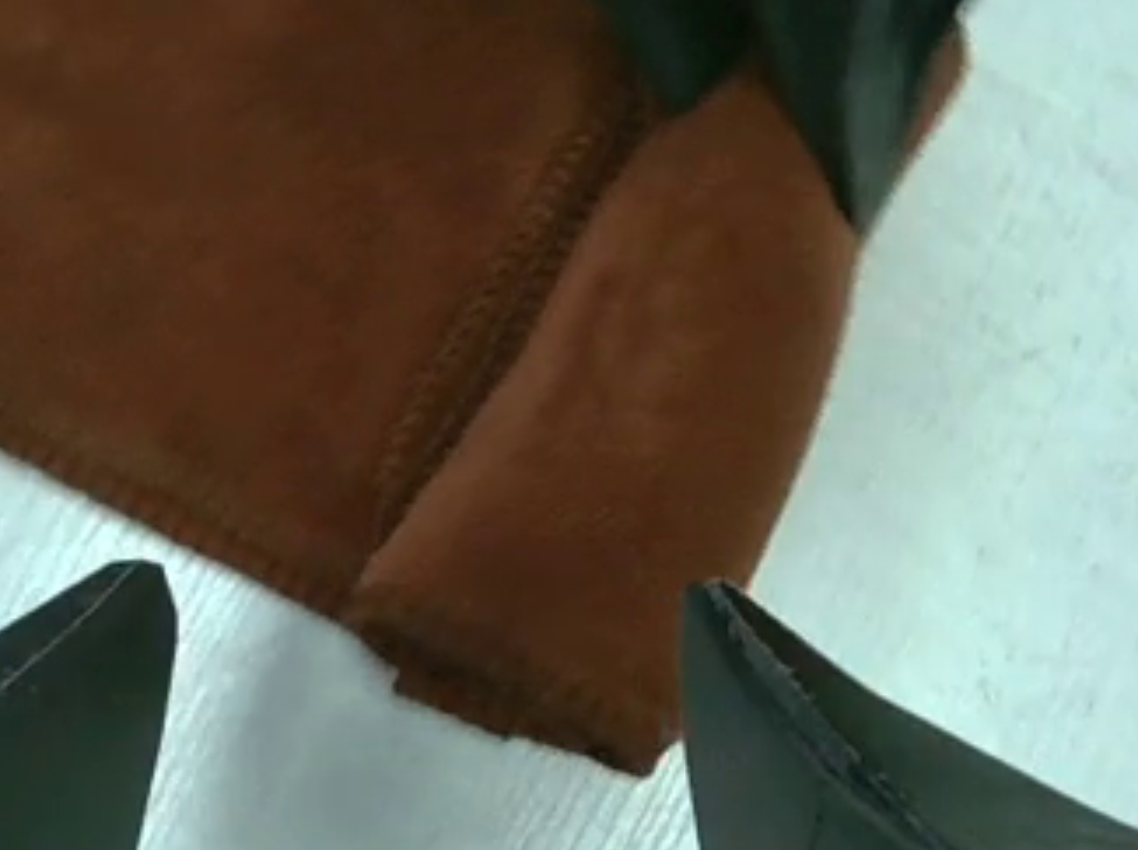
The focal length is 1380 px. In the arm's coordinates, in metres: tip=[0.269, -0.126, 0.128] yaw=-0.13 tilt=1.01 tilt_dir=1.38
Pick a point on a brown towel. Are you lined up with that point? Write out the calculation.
Brown towel: pixel (288, 225)
Spot straight below the gripper: (402, 609)
Gap right in the image ~ -0.021 m
Gap up in the image ~ 0.074 m
Image right, in the arm's axes = (cos(yaw), sin(yaw)) = (cos(-0.13), sin(-0.13)) = (0.992, -0.130)
Image up, in the arm's axes = (-sin(yaw), cos(yaw)) = (0.130, 0.992)
Move = gap right * image right + gap up * image up = -0.021 * (0.992, -0.130) + 0.074 * (0.130, 0.992) = (-0.011, 0.076) m
New position = tip + move = (0.269, -0.126) + (-0.011, 0.076) = (0.258, -0.050) m
Length of the move = sqrt((-0.011)**2 + 0.076**2) = 0.077 m
Lined up (within 0.02 m)? 0.077 >= 0.02, so no
